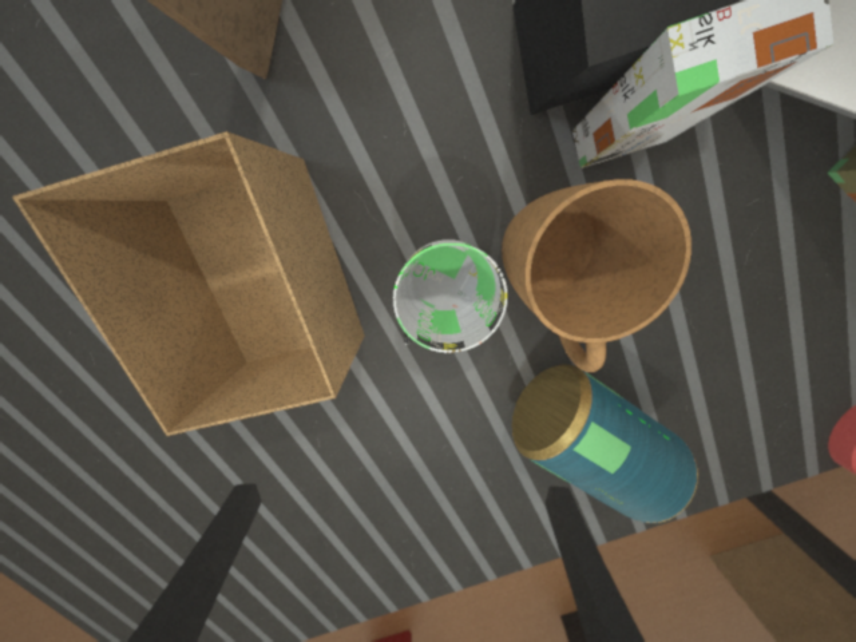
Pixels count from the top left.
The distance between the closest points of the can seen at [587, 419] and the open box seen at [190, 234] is 0.132 metres.
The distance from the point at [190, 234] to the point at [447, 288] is 0.183 metres.
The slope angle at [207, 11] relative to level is 90 deg.
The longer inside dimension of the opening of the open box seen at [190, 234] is 0.125 metres.
